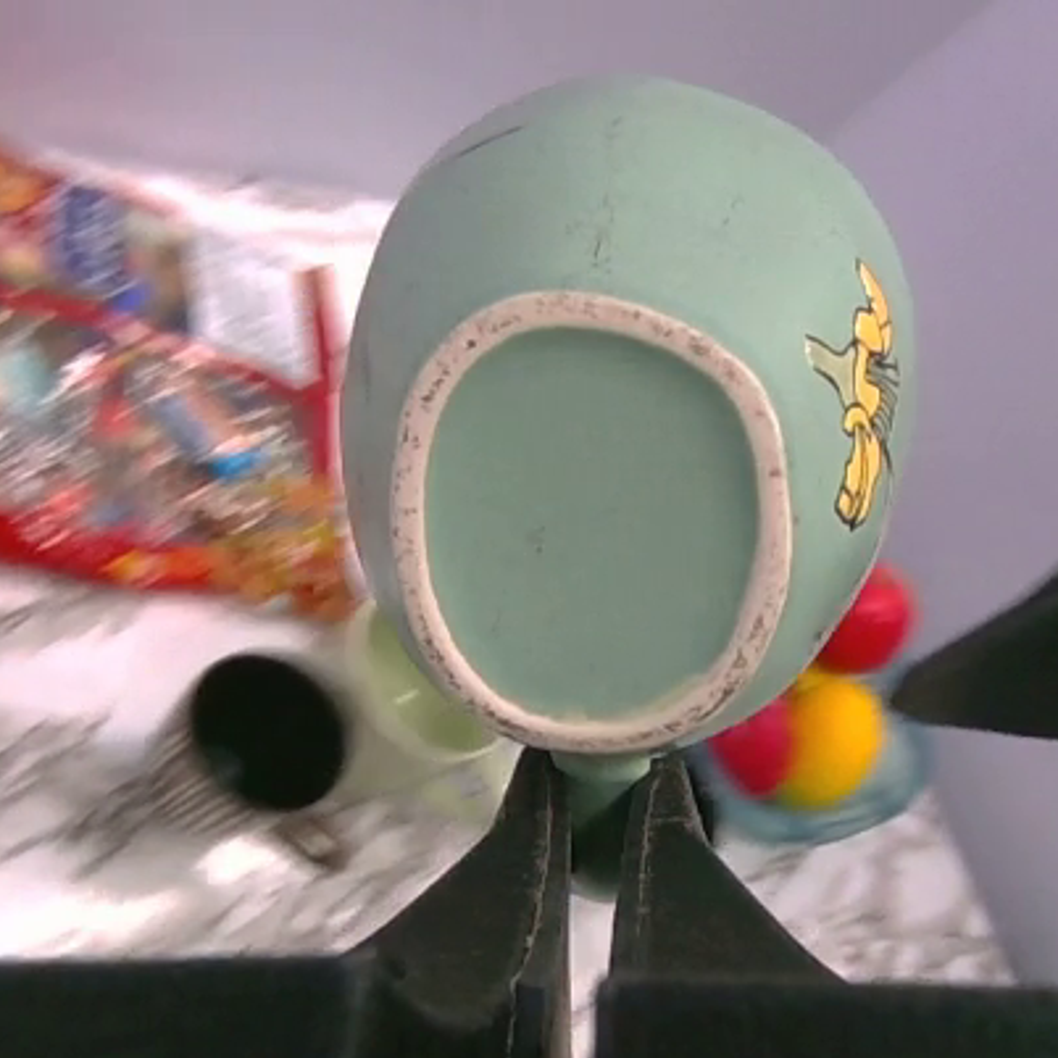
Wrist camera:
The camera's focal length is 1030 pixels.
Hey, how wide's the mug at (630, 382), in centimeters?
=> 6.0 cm
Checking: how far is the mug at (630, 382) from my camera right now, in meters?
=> 0.095 m
